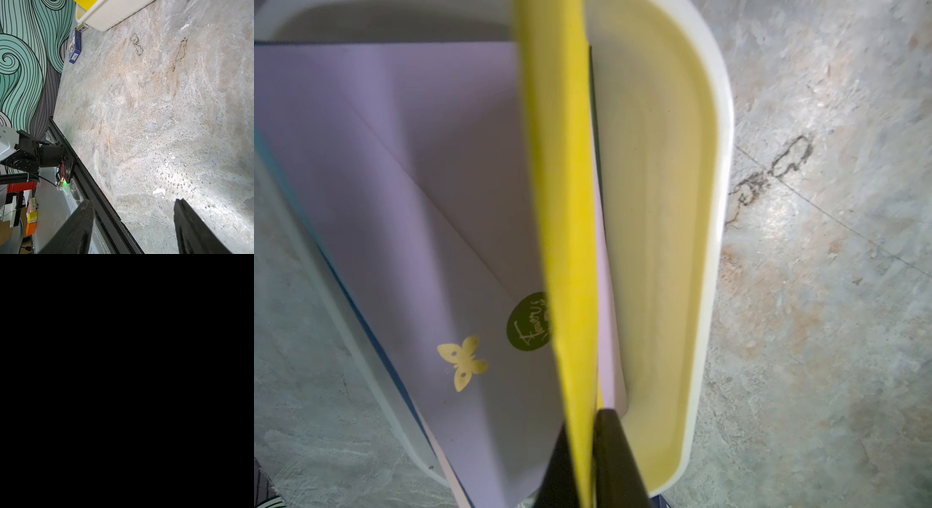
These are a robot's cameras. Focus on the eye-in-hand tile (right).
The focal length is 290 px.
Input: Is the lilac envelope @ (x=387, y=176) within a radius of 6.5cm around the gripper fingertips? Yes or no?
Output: no
